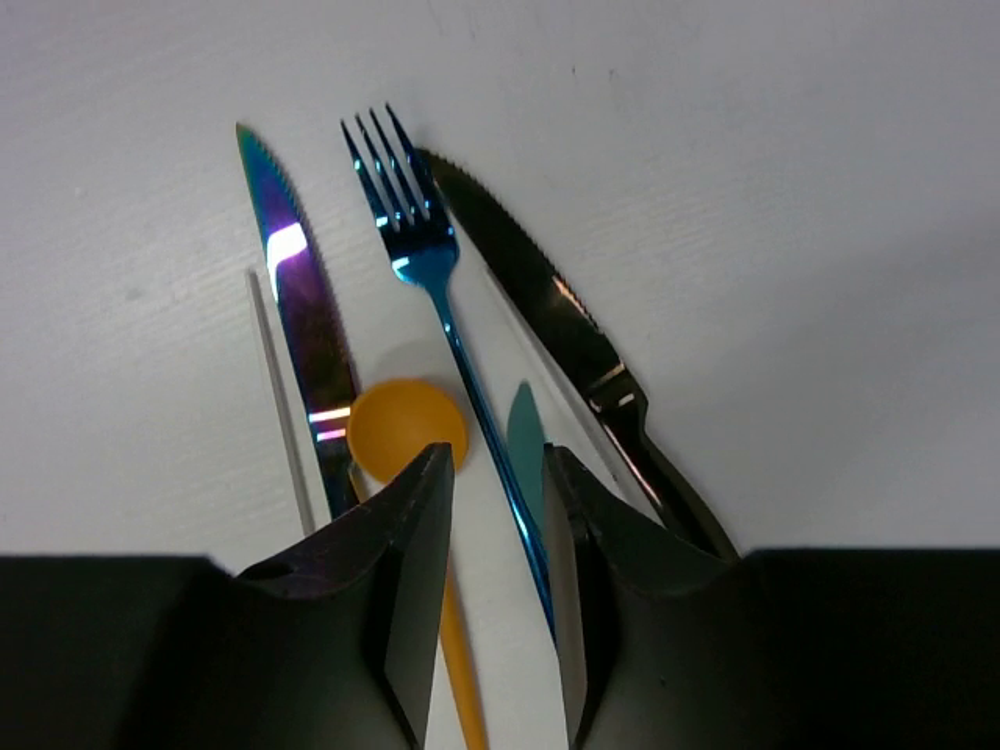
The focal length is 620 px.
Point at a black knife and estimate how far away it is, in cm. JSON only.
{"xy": [528, 280], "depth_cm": 20.9}
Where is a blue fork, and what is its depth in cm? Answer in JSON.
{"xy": [417, 235], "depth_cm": 20.8}
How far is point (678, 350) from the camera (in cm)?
21.3
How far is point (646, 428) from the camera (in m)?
0.217
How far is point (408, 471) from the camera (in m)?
0.122
